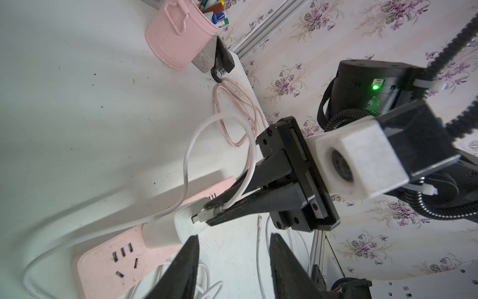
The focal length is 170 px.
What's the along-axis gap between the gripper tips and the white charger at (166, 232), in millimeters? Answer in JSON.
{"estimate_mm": 36}

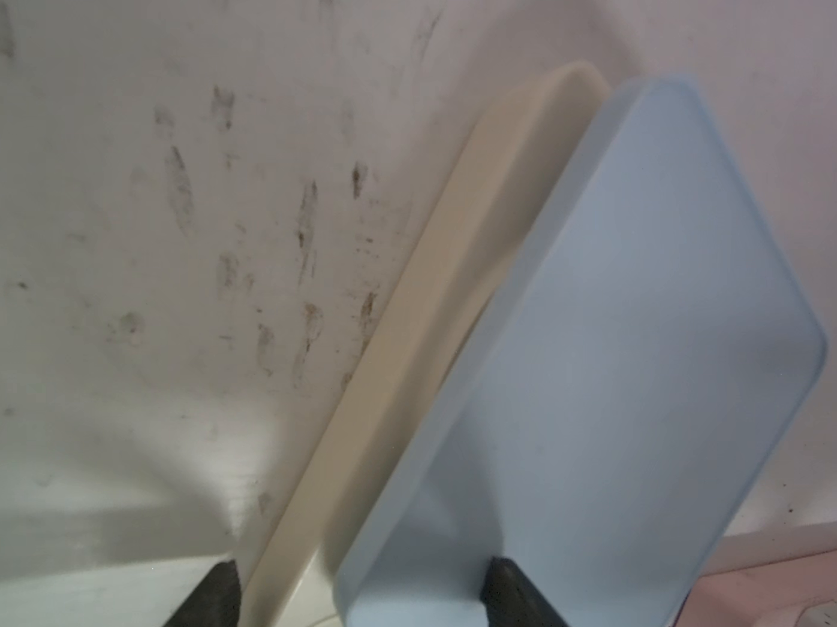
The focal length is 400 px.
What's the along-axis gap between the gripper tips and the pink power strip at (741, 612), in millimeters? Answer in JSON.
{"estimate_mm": 57}

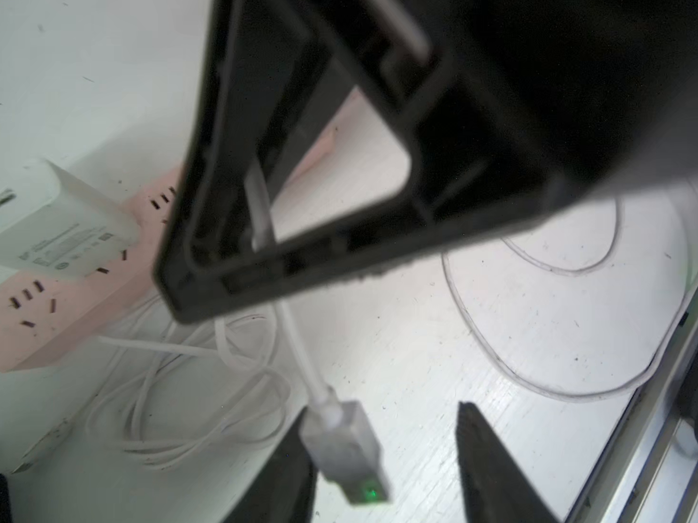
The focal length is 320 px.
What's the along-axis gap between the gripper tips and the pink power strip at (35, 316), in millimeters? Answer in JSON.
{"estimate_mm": 79}

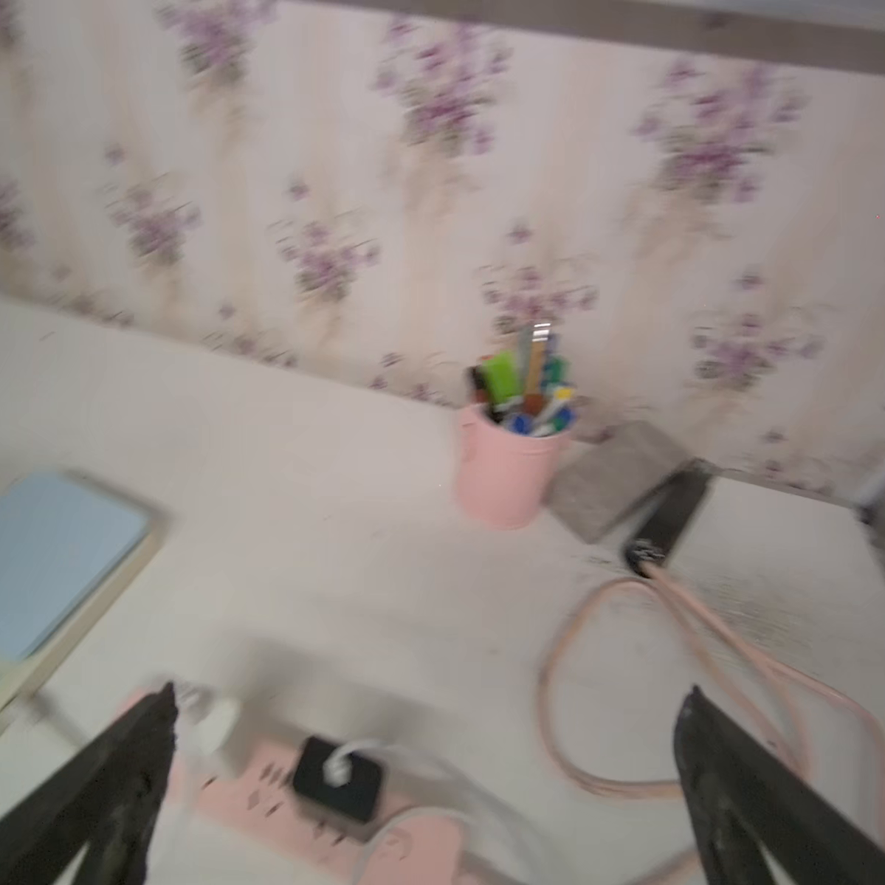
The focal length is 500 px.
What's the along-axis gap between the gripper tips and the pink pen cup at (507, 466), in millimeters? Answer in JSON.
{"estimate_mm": 308}

